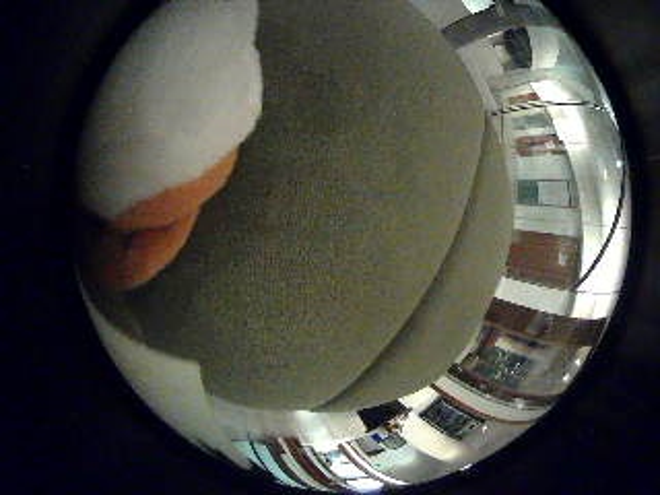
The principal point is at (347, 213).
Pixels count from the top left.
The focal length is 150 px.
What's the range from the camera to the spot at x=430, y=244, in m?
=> 0.143
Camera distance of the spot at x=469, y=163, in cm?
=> 18.4
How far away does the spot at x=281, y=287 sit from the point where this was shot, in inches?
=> 3.2
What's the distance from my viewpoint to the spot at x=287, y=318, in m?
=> 0.084
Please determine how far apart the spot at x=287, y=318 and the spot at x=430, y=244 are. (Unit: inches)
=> 5.5
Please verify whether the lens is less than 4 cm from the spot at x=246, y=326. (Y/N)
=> N
